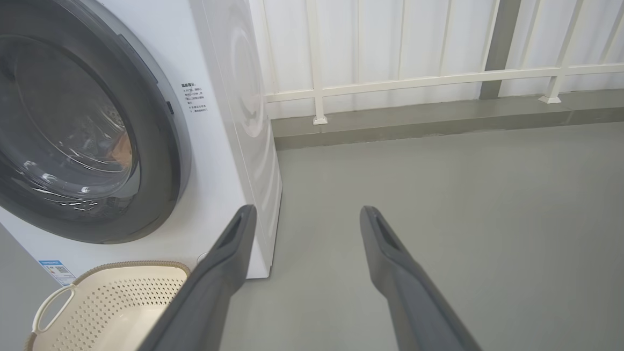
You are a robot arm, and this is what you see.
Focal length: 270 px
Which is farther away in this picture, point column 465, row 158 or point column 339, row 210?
Point column 465, row 158
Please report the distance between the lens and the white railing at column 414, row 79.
44.9 inches
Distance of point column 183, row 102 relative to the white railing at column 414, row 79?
40.5 inches
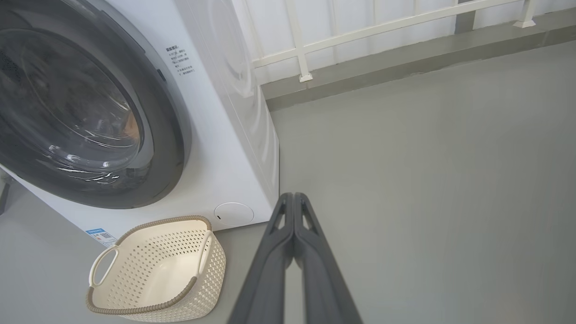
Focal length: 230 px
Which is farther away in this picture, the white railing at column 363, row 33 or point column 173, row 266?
The white railing at column 363, row 33
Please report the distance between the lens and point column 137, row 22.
12.8 inches
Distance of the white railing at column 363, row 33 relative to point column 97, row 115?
41.2 inches
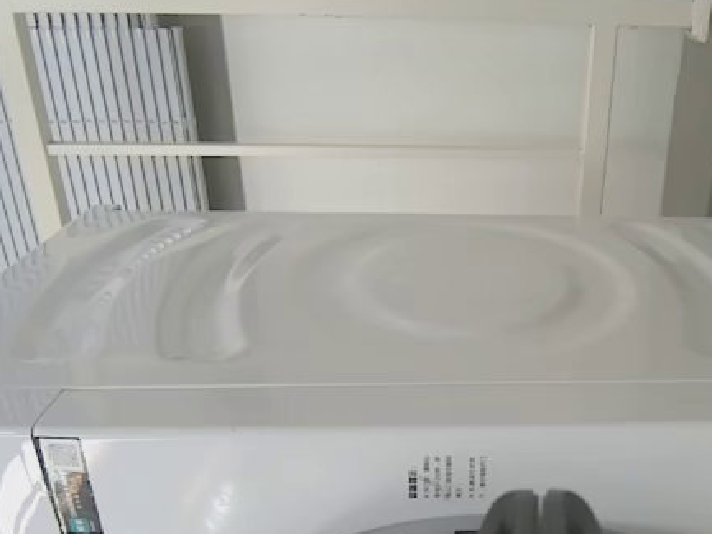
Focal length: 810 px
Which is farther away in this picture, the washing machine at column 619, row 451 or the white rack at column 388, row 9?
The white rack
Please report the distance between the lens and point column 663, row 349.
18.8 inches
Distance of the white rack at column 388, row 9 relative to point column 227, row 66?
9.4 inches
